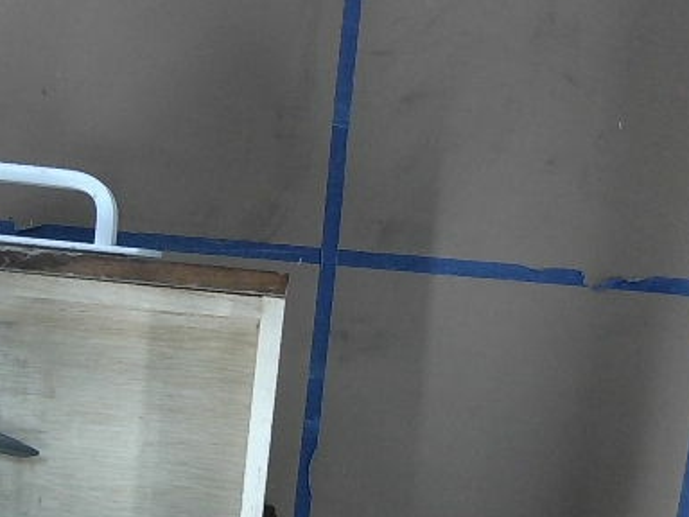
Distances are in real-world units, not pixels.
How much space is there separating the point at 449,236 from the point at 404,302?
0.05 meters

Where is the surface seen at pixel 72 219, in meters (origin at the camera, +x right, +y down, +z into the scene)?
(-0.163, -0.023, 0.487)

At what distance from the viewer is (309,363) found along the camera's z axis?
0.50 meters

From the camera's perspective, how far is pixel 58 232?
487 mm

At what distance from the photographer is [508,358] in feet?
1.68

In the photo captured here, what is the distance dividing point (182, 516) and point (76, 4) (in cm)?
29.6

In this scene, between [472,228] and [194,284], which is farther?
[472,228]

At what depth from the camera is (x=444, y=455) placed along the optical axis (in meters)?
0.51

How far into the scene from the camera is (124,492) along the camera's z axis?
15.07 inches

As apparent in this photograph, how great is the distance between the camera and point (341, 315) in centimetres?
50.3

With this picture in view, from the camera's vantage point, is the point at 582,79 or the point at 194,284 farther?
the point at 582,79

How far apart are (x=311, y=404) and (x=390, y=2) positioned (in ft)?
0.79

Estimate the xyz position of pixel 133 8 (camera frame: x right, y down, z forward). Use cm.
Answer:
(-12.2, -14.5, 48.1)

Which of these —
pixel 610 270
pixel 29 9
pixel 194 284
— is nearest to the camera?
pixel 194 284

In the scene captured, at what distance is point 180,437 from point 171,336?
49mm

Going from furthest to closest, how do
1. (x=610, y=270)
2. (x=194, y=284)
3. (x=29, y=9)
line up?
(x=610, y=270), (x=29, y=9), (x=194, y=284)

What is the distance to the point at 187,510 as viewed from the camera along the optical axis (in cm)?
38.5

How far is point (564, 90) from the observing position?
1.652 feet

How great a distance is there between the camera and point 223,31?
486mm

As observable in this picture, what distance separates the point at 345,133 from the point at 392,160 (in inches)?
1.25

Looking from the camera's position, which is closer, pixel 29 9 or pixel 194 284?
pixel 194 284

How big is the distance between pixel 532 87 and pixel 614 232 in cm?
9.9

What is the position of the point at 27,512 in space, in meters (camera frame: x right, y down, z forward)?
(-0.151, 0.121, 0.379)
